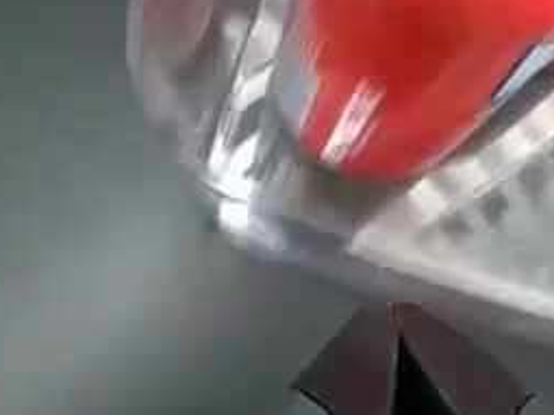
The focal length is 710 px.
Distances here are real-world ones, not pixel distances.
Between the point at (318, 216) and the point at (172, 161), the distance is 5.1 cm.
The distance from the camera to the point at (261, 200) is 23.3 cm.
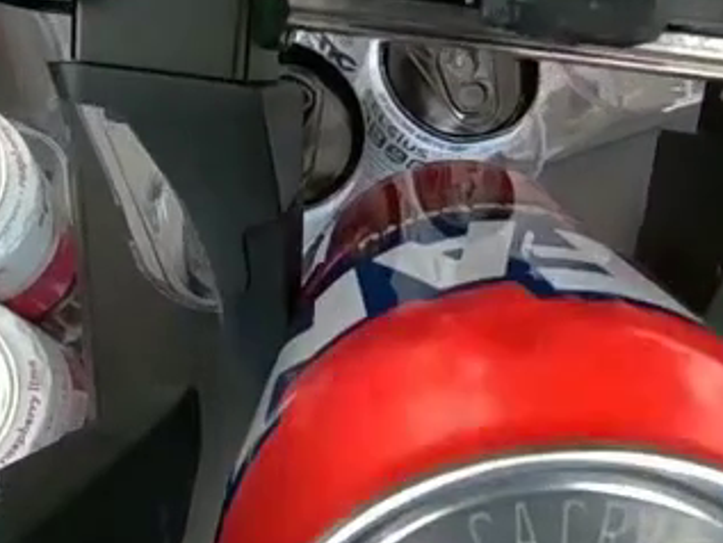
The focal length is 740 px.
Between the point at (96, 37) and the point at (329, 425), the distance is 6.1 cm.
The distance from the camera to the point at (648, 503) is 6.1 cm.
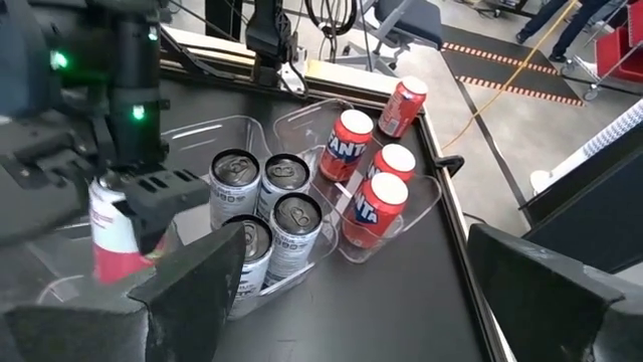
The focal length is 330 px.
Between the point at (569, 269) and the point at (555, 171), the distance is 247.0 cm.
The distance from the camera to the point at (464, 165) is 207.4 cm.
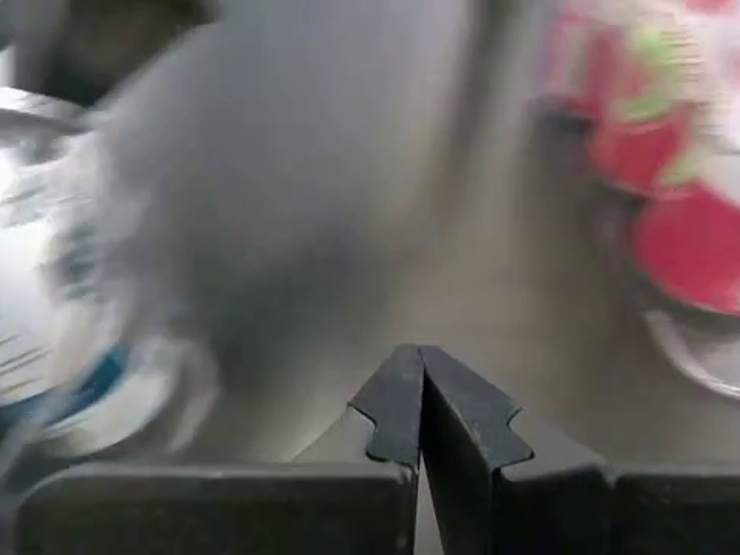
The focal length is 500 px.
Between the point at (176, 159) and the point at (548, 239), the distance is 21.2 cm.
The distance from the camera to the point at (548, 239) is 24.1 cm.
